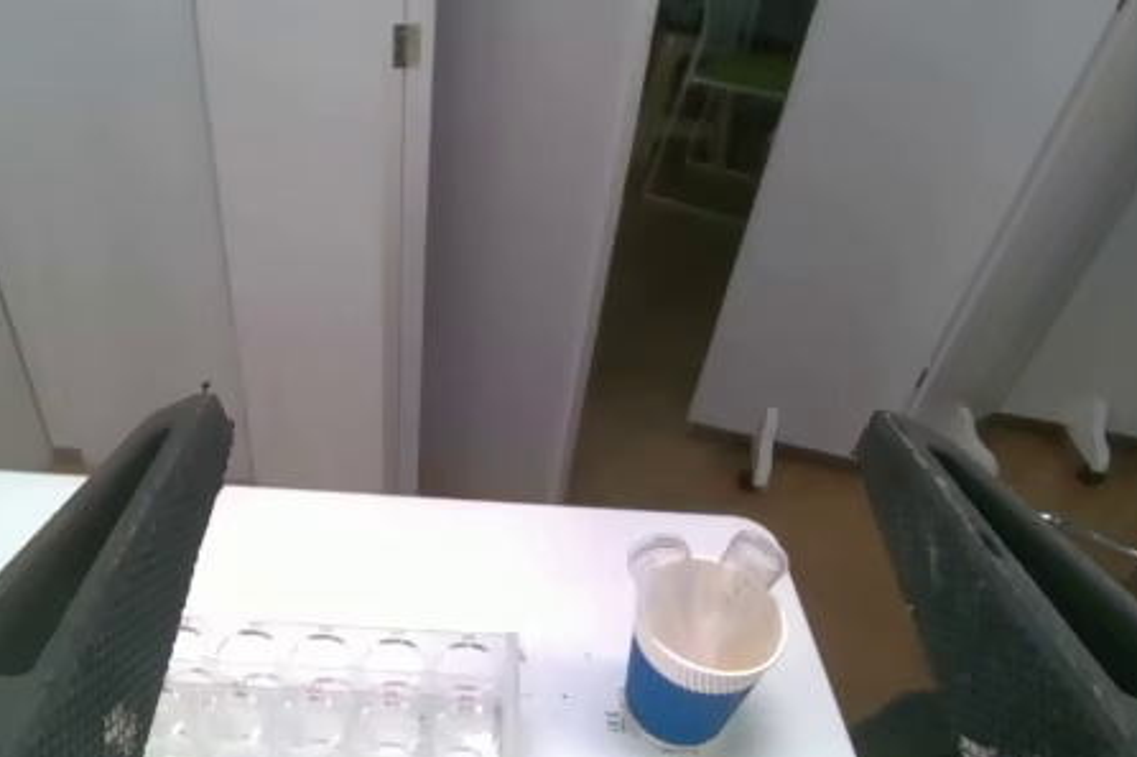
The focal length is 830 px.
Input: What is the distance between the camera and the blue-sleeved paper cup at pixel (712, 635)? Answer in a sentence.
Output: The blue-sleeved paper cup at pixel (712, 635) has a depth from the camera of 43.0 centimeters.
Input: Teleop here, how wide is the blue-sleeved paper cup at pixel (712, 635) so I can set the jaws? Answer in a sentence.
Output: Width-wise, the blue-sleeved paper cup at pixel (712, 635) comes in at 7.5 centimeters.
